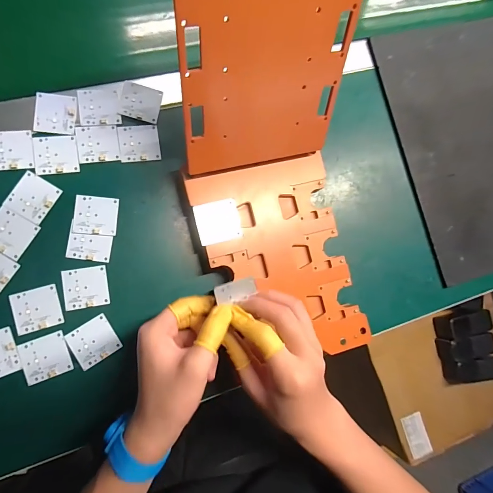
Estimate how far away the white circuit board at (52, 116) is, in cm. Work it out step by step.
Edge pixels: (34, 112), (76, 116)
Actual size ~ 4.9 cm
Size in the image = sqrt((76 - 34)**2 + (116 - 112)**2) = 42 px
Focal length ~ 310 px
Distance = focal length * actual size / size in the image = 310 * 4.9 / 42 = 36.2 cm
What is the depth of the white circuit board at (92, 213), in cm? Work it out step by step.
Edge pixels: (73, 213), (117, 218)
Actual size ~ 5.1 cm
Size in the image = sqrt((117 - 73)**2 + (218 - 213)**2) = 44 px
Distance = focal length * actual size / size in the image = 310 * 5.1 / 44 = 35.9 cm
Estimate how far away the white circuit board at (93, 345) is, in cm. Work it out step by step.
Edge pixels: (73, 355), (114, 330)
Actual size ~ 5.3 cm
Size in the image = sqrt((114 - 73)**2 + (355 - 330)**2) = 48 px
Distance = focal length * actual size / size in the image = 310 * 5.3 / 48 = 34.2 cm
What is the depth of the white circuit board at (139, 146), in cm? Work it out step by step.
Edge pixels: (118, 143), (159, 143)
Actual size ~ 4.9 cm
Size in the image = 159 - 118 = 41 px
Distance = focal length * actual size / size in the image = 310 * 4.9 / 41 = 37.0 cm
